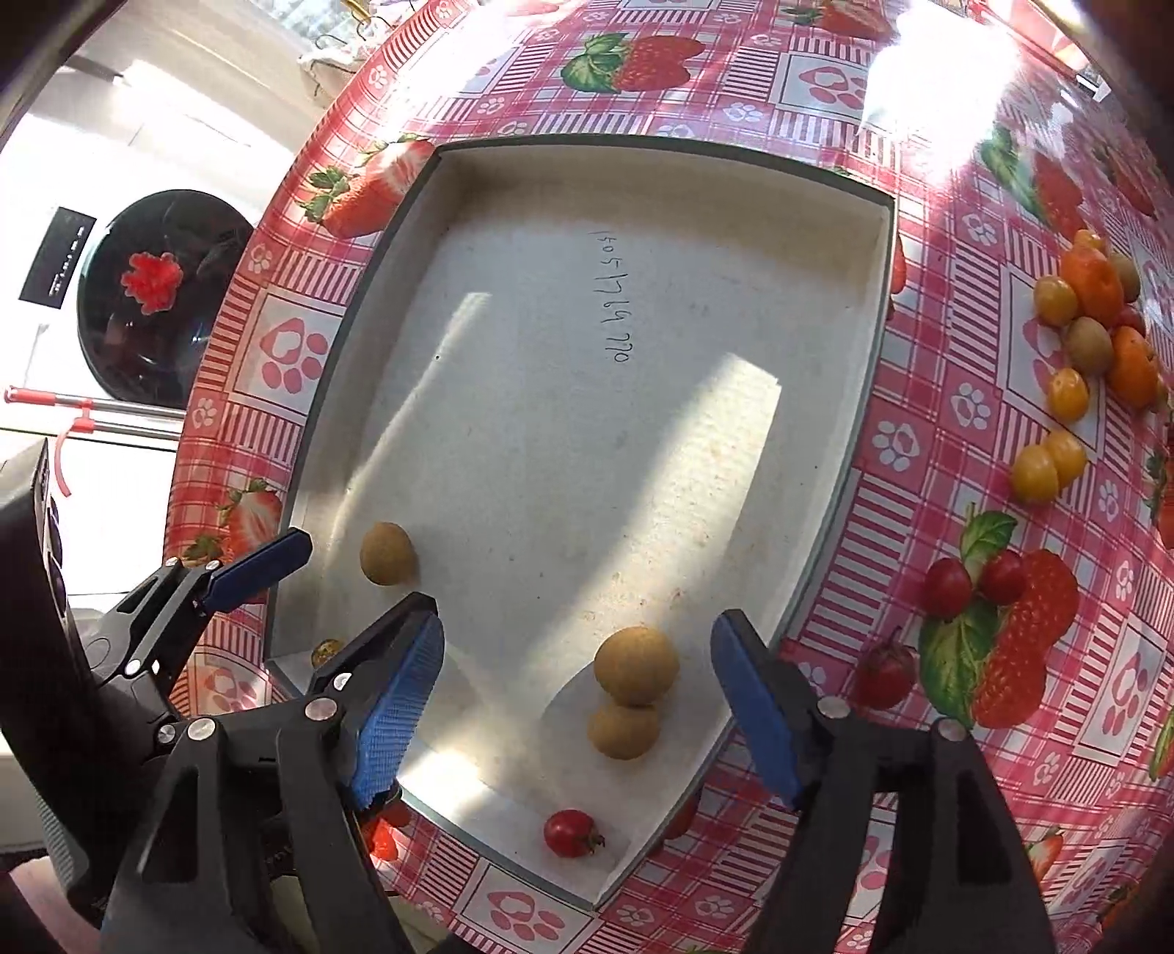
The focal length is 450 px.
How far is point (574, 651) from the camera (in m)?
0.167
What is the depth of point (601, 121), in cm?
17.9
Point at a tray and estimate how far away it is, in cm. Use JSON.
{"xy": [596, 445], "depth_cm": 16.7}
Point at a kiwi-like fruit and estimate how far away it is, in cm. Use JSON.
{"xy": [637, 664], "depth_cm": 13.9}
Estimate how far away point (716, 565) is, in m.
0.151
